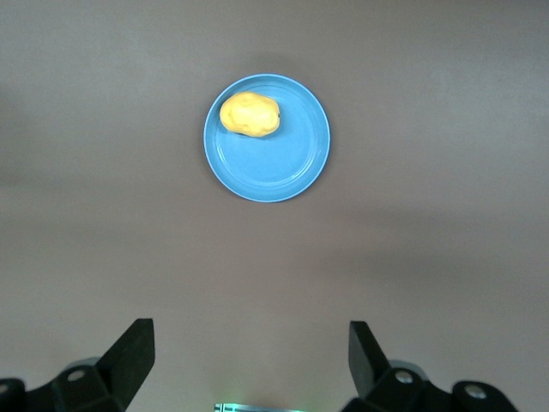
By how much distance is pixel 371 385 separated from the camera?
0.114 m

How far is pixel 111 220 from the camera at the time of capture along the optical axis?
0.582 meters

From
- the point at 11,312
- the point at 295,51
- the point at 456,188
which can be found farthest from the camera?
the point at 11,312

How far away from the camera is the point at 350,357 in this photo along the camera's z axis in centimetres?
14.6

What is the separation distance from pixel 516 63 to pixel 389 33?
0.678 feet

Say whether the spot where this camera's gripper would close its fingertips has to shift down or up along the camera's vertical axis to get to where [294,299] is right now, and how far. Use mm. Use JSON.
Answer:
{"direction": "down", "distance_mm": 108}

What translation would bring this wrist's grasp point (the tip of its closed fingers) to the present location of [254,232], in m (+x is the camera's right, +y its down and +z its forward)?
(-0.028, -0.016, 0.418)

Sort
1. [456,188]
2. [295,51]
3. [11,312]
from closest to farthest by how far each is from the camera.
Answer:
[295,51] → [456,188] → [11,312]

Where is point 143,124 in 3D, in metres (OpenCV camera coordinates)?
(-0.219, -0.136, 0.545)

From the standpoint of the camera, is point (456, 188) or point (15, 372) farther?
point (15, 372)

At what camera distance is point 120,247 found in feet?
1.945

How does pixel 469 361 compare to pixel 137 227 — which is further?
pixel 469 361

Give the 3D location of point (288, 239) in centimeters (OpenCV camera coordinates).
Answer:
(2.1, 5.7, 58.4)

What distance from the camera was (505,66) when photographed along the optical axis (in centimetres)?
51.8

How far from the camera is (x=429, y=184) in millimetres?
560

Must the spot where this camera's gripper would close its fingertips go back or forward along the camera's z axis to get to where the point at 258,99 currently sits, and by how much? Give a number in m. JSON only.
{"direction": "forward", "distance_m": 0.329}

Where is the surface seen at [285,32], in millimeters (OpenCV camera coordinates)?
(13, -271, 510)

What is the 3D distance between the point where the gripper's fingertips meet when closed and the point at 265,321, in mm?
479

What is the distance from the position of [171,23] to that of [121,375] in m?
0.532

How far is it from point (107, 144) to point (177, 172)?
0.125m

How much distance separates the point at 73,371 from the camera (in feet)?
0.354

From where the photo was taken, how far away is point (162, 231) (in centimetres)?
58.5

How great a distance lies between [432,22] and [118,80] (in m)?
0.500

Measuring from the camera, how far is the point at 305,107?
529mm

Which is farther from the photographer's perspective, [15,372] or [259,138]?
[15,372]

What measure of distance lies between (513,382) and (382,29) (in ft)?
2.279

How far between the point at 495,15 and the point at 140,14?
544 mm
